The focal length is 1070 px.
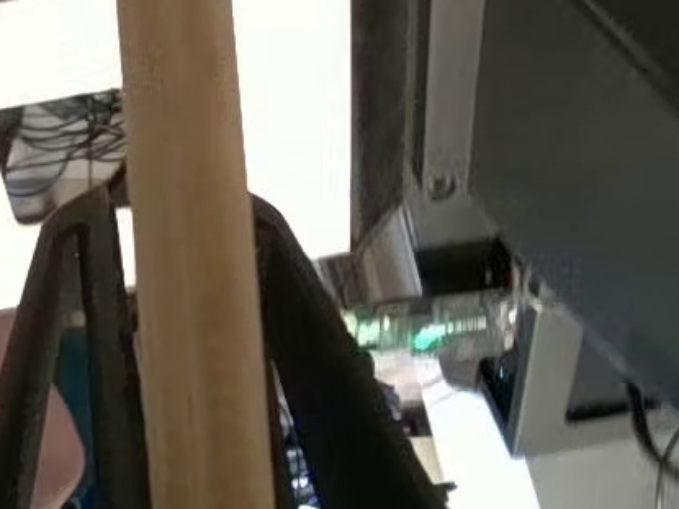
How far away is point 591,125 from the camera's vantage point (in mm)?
346

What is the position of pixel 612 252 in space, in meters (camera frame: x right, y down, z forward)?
(0.079, 0.000, 0.355)

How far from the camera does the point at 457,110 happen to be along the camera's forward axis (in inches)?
16.82

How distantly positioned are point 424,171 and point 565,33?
11.0 cm

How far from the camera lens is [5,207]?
1.320 feet

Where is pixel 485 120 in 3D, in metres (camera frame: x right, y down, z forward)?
(0.050, -0.050, 0.420)

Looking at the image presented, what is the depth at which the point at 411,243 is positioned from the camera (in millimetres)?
493

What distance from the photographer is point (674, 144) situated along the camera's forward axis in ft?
1.01

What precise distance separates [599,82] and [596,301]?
0.07 metres

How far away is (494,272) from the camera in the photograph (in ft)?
1.66

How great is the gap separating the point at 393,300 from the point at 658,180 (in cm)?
19.1

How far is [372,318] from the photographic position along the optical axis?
1.627ft

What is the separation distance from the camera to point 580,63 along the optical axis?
1.124 feet

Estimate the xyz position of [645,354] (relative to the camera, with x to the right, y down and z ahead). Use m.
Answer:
(0.088, 0.030, 0.351)

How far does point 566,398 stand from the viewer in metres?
0.52

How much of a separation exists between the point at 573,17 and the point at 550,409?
23.5cm
